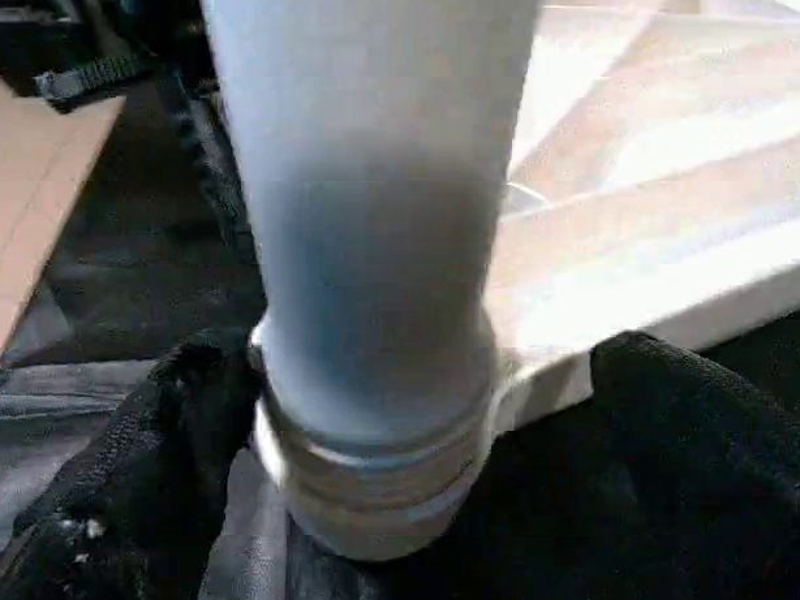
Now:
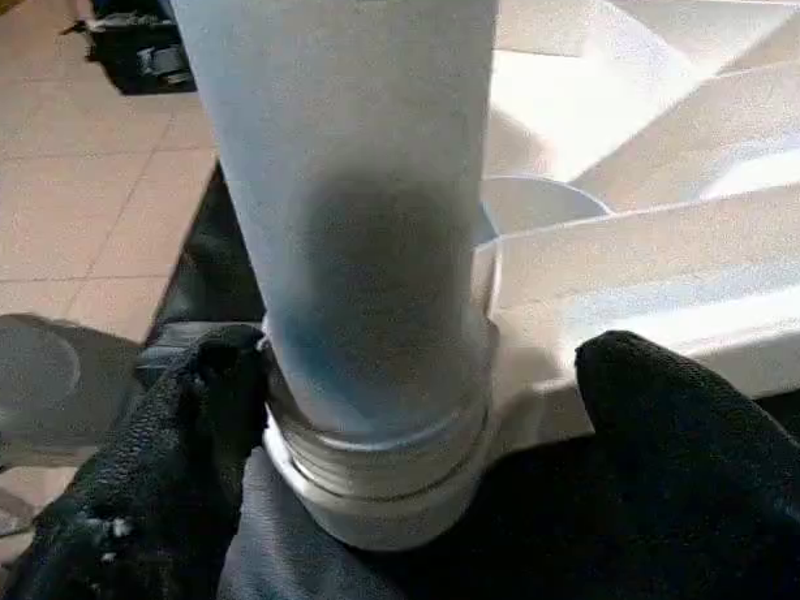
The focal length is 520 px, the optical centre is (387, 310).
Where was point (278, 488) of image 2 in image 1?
hidden
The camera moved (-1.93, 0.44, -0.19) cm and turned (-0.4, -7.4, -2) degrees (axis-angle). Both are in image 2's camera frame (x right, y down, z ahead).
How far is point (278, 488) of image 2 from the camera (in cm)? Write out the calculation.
In image 1: hidden, so can't triangulate
Depth by eye ≈ 13.6 cm
